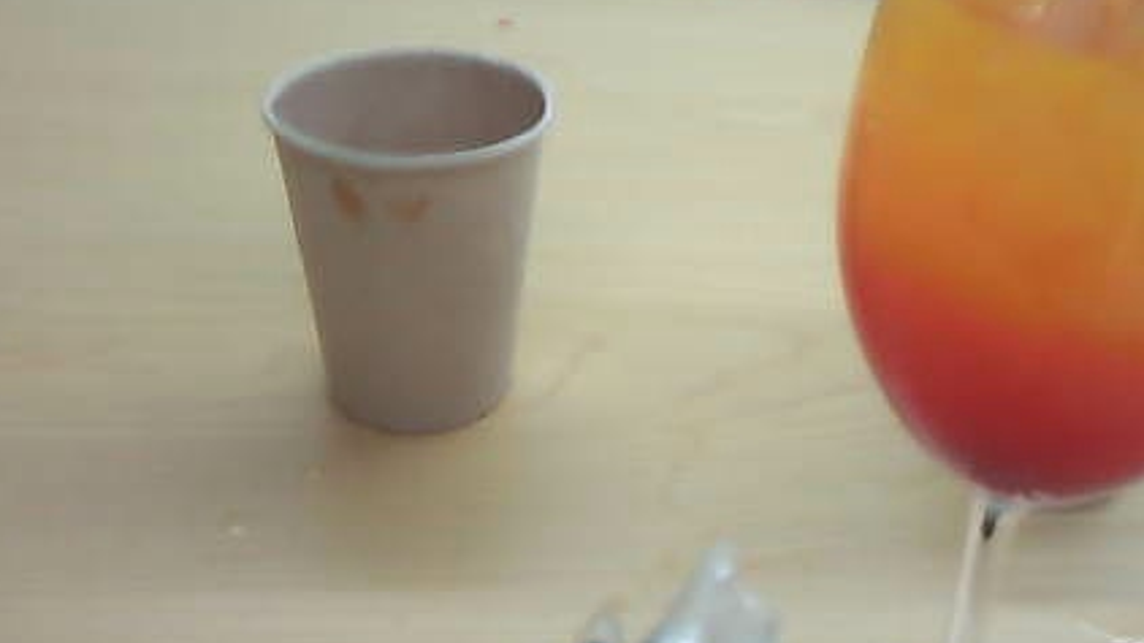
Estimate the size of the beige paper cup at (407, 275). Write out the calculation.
Actual size ≈ 10.9 cm
Endpoints: (407, 50), (407, 430)
Apparent size = 430 − 50 = 380 px
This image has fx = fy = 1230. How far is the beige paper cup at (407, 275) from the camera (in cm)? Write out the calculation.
Distance from the camera = focal length × actual size / apparent size = 1230 × 10.9 / 380 = 35.3 cm
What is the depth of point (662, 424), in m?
0.37
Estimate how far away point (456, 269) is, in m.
0.32
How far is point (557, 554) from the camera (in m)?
0.32
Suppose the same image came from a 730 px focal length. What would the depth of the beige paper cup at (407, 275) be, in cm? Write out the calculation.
Distance from the camera = focal length × actual size / apparent size = 730 × 10.9 / 380 = 20.9 cm
